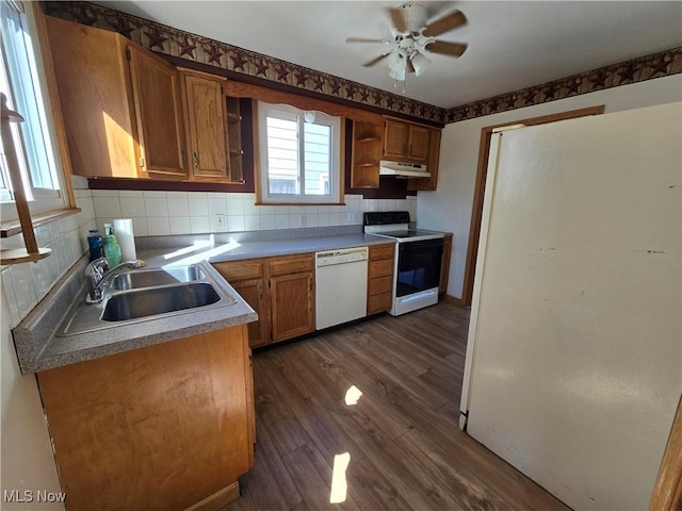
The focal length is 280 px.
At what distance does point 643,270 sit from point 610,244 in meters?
0.13

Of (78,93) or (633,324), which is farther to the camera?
(78,93)

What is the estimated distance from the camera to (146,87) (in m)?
1.73

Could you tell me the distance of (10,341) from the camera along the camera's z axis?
736mm

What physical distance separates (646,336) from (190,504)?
6.22ft

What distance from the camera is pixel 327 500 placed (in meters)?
1.29

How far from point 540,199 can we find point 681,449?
0.93m

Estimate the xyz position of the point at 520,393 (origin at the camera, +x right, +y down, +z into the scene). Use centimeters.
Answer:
(90, 69, 140)

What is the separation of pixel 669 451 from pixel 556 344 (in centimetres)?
59

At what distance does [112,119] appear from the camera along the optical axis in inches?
64.2

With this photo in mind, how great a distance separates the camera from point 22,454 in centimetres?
72

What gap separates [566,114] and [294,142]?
259cm

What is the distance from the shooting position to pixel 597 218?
3.60 ft

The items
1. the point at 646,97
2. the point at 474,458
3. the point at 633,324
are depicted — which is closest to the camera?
the point at 633,324

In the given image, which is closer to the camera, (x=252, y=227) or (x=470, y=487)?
(x=470, y=487)

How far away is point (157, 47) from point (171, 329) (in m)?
2.08

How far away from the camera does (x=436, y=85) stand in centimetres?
282

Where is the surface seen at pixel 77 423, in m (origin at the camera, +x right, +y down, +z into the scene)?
(-0.85, 0.54, 0.90)

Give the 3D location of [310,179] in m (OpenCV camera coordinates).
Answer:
(-0.32, -0.81, 2.99)

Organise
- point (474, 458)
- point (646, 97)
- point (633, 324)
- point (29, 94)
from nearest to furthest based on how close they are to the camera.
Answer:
1. point (633, 324)
2. point (29, 94)
3. point (474, 458)
4. point (646, 97)

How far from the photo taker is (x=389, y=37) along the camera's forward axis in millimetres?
1951

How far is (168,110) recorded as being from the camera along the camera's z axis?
1883 mm

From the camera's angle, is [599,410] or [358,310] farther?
[358,310]
